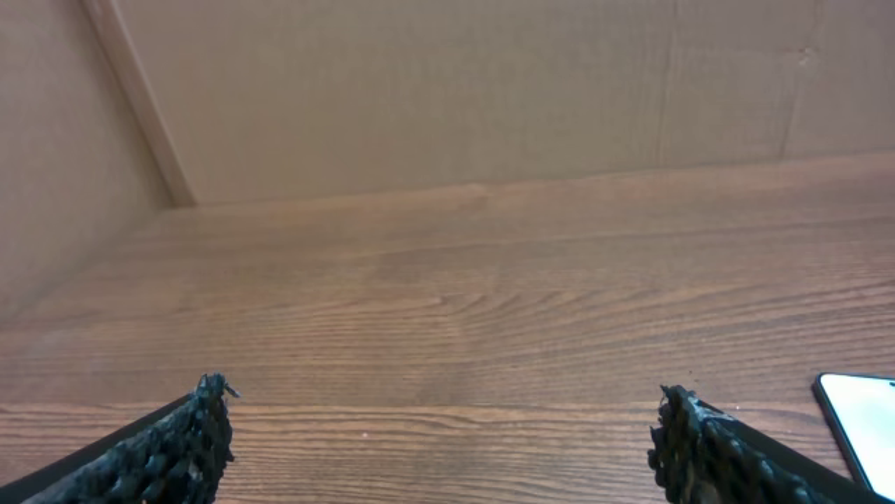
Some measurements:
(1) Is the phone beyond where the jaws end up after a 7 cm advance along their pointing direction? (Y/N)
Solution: Y
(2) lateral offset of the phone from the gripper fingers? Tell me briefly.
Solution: Best guess: 23.7 cm right.
